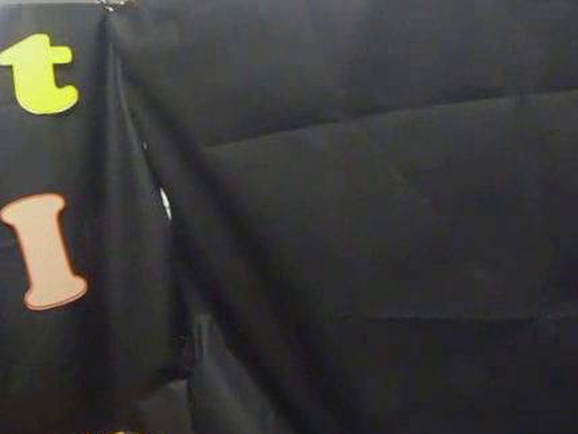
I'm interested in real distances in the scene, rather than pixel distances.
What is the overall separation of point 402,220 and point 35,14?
1.104 metres

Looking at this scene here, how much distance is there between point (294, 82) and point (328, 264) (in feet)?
1.288

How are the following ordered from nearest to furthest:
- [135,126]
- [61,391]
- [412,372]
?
[412,372]
[61,391]
[135,126]

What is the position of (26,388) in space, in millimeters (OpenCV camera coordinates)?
(-592, 471, 796)

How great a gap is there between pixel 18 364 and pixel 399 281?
2.797 feet

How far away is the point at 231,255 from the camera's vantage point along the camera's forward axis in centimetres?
94.3

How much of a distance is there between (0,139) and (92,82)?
33.1 cm

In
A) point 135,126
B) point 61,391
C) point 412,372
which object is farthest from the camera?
point 135,126

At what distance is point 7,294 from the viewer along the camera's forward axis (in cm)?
79.7

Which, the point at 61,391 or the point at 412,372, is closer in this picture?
the point at 412,372

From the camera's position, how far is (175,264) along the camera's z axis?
1.046m

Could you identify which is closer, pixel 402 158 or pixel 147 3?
pixel 402 158

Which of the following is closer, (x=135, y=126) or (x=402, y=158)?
(x=402, y=158)

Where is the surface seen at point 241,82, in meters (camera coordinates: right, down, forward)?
(-0.080, -0.321, 0.876)

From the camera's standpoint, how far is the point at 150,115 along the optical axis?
3.379ft

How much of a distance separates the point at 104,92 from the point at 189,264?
1.934ft

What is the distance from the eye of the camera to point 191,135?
0.960 meters

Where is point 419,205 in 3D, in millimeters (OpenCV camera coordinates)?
(225, -25, 706)

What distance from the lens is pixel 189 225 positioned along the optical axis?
39.35 inches

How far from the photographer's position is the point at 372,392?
2.469 feet

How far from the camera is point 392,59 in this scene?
2.335 ft

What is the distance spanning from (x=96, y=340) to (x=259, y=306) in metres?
0.438

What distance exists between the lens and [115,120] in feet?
3.469
